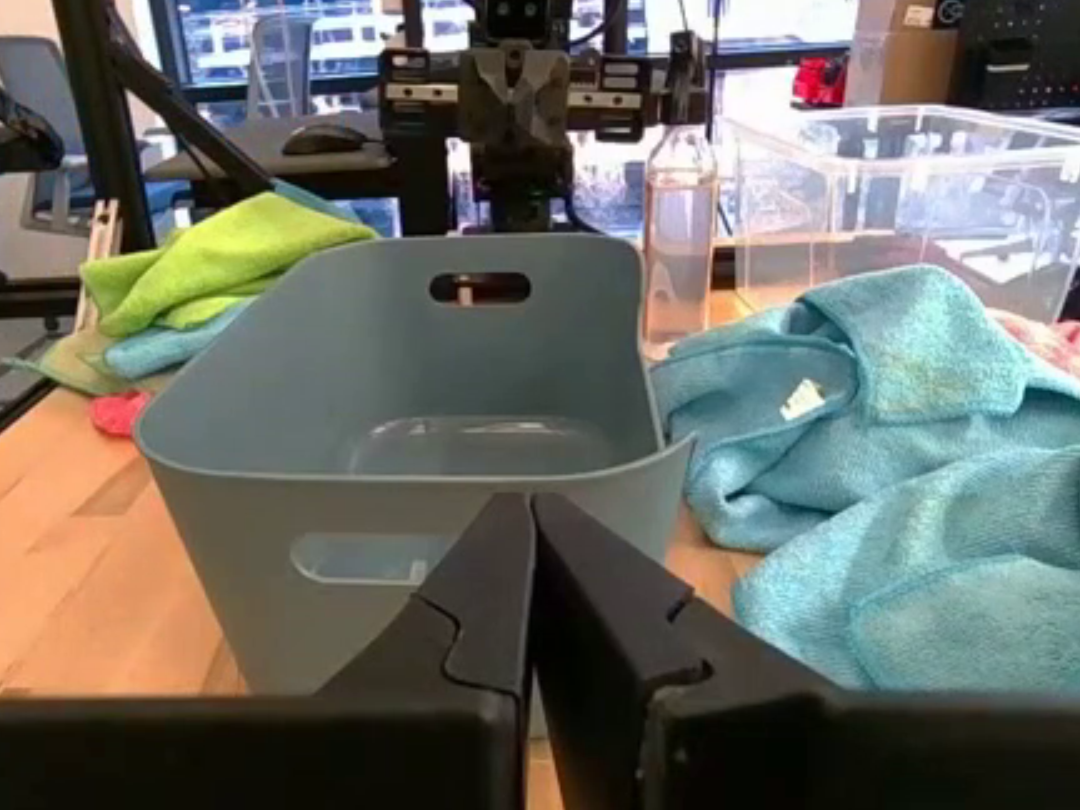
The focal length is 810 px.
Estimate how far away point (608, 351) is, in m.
0.462
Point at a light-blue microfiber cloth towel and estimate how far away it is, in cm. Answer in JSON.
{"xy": [863, 386], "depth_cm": 37.4}
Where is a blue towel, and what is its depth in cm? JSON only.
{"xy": [158, 348], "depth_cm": 54.9}
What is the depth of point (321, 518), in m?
0.236
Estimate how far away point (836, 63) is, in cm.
269.3
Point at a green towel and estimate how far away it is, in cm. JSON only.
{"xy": [171, 286], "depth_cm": 57.2}
